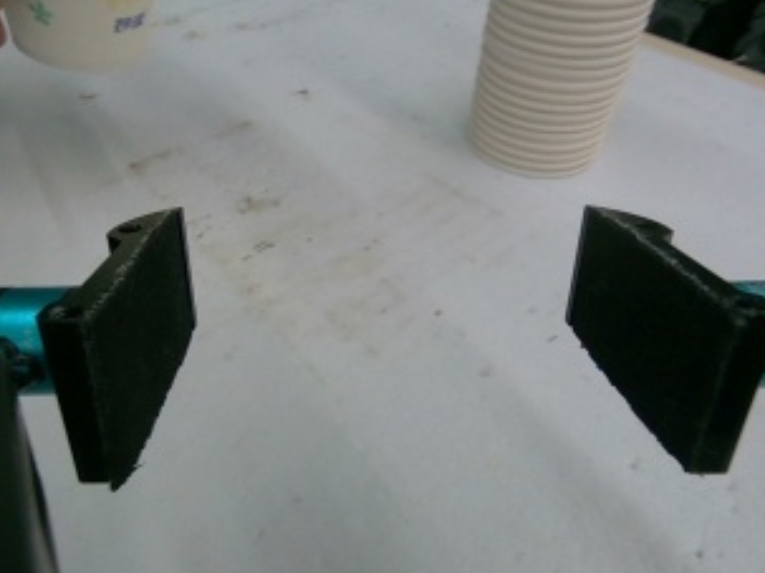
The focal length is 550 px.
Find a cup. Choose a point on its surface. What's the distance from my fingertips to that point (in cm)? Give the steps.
Where the fingertips would meet: pixel (380, 304), depth ≈ 11.2 cm
Cup: pixel (79, 26), depth ≈ 20.4 cm
Forward = object depth - fingertip depth = 20.4 - 11.2 = 9.2 cm
Right of the fingertips ≈ -10.5 cm
Down from the fingertips ≈ -9.9 cm
Straight-line distance = sqrt(forward^2 + right^2 + down^2) = sqrt(9.2^2 + (-10.5)^2 + (-9.9)^2) = 17.1 cm
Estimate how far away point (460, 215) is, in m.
0.263
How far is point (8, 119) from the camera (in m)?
0.326
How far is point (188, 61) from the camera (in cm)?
38.1
